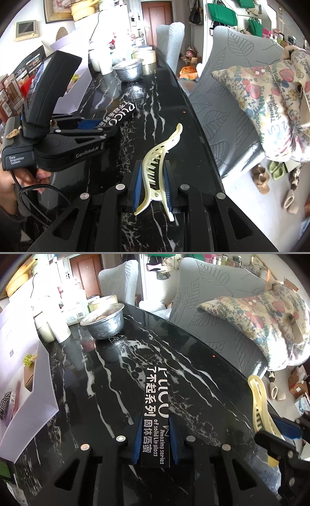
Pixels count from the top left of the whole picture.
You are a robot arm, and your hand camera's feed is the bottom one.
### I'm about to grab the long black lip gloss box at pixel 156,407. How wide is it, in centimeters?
My estimate is 2.4 cm.

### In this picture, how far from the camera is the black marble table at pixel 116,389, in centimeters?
Its depth is about 15.4 cm.

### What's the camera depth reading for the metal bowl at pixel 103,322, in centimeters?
Roughly 17.6 cm from the viewpoint.

